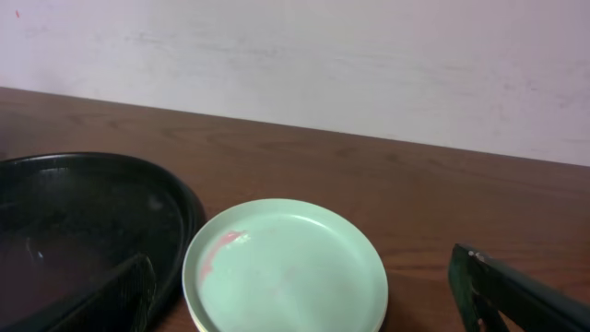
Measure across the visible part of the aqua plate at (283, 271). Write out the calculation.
Real size ≈ 18.8 cm
Edge pixels: (183, 265), (383, 265)
Apparent size = 383 − 183 = 200 px
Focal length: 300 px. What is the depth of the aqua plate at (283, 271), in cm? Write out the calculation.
Distance from the camera = focal length × real size / apparent size = 300 × 18.8 / 200 = 28.2 cm
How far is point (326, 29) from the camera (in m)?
0.525
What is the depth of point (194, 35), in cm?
56.6
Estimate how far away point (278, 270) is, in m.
0.294
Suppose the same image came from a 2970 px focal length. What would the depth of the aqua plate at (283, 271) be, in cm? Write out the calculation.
Distance from the camera = focal length × real size / apparent size = 2970 × 18.8 / 200 = 279.2 cm
